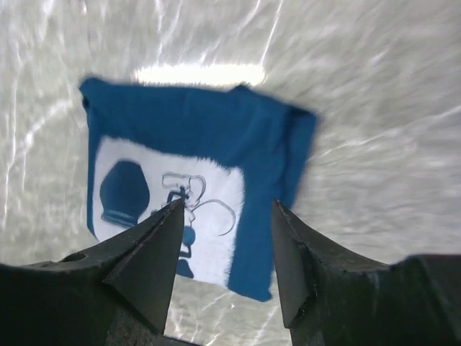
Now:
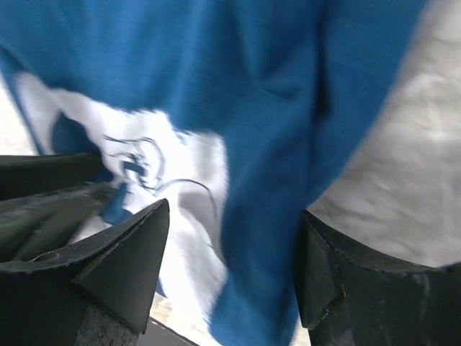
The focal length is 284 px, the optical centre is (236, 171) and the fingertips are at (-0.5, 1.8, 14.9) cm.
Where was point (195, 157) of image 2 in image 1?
[225, 186]
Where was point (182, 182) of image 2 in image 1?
[213, 201]
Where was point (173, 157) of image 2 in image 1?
[211, 186]
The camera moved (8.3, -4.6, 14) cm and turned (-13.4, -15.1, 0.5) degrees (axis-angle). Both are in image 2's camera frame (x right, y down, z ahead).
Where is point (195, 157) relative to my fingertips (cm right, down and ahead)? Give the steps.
In image 1: (225, 186)
Lens distortion: small
Corrected for the turn = (225, 186) rotated by (13.4, 15.1, -0.5) degrees = (302, 118)
Disparity in x = 302 − 195 = 107 px
Pixels from centre = 302 − 236 = 66 px
Depth = (focal length × move right − pixels from centre × move ahead) / disparity = (284 × 8.3 − 66 × 14) / 107 = (2357.2 − 924) / 107 = 1433.2 / 107 = 13.4 cm
Right of the camera = (x − centre x) × depth / focal length = (195 − 236) × 13.4 / 284 = -1.9 cm
Down from the camera = (y − centre y) × depth / focal length = (157 − 171) × 13.4 / 284 = -0.7 cm
From the fingertips = (right, down, depth) − fingertips = (-1.9, -0.7, 13.4) − (-0.5, 1.8, 14.9) = (-1.4, -2.5, -1.5) cm
Would closing now pinch that exact spot? no
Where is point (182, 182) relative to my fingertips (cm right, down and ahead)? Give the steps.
In image 1: (213, 201)
Lens distortion: small
Corrected for the turn = (213, 201) rotated by (13.4, 15.1, -0.5) degrees = (289, 134)
Disparity in x = 289 − 182 = 107 px
Pixels from centre = 289 − 236 = 53 px
Depth = (focal length × move right − pixels from centre × move ahead) / disparity = (284 × 8.3 − 53 × 14) / 107 = (2357.2 − 742) / 107 = 1615.2 / 107 = 15.1 cm
Right of the camera = (x − centre x) × depth / focal length = (182 − 236) × 15.1 / 284 = -2.9 cm
Down from the camera = (y − centre y) × depth / focal length = (182 − 171) × 15.1 / 284 = 0.6 cm
From the fingertips = (right, down, depth) − fingertips = (-2.9, 0.6, 15.1) − (-0.5, 1.8, 14.9) = (-2.4, -1.2, 0.2) cm
Would closing now pinch that exact spot? maybe
